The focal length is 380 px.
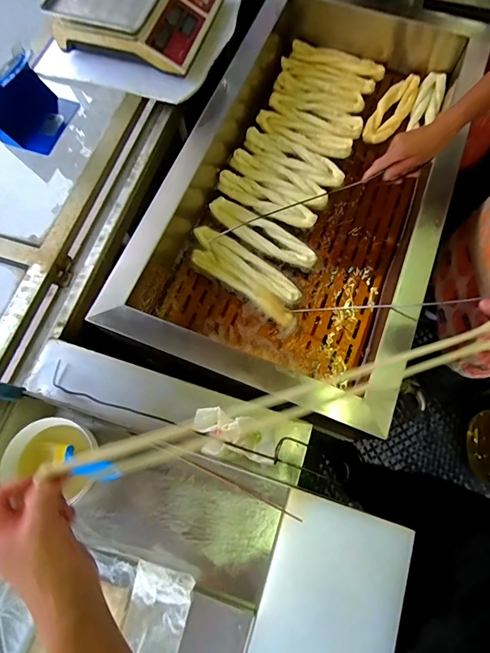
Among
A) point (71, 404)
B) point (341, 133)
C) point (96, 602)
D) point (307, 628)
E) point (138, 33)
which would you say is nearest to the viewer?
point (96, 602)

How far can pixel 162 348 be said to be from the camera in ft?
2.198

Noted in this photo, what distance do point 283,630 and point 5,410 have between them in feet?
1.705

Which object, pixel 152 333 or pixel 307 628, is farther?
pixel 152 333

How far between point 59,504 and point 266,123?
0.915 meters

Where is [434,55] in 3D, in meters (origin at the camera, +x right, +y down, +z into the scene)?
(0.493, -0.704, 0.938)

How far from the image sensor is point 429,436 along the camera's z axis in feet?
4.584

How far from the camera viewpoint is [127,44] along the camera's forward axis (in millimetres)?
814

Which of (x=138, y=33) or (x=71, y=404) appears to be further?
(x=138, y=33)

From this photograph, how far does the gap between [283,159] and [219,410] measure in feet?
2.034

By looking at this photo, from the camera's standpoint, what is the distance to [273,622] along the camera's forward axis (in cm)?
52.6

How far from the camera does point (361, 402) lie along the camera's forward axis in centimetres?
62.1

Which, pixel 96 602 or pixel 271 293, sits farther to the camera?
pixel 271 293

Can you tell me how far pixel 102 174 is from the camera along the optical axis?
0.844 metres

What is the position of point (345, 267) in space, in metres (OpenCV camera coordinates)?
(0.232, -0.137, 0.856)

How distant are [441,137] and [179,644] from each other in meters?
0.898

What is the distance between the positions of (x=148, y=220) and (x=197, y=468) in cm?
48.5

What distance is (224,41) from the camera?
2.987ft

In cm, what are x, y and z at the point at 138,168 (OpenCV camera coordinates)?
(-24.2, -36.0, 85.6)

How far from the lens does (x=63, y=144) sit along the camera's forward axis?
0.985m

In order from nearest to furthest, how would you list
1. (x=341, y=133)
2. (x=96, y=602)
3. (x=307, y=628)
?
(x=96, y=602) → (x=307, y=628) → (x=341, y=133)

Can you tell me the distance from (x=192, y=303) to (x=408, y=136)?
1.761 ft

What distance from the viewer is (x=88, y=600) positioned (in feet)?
1.107
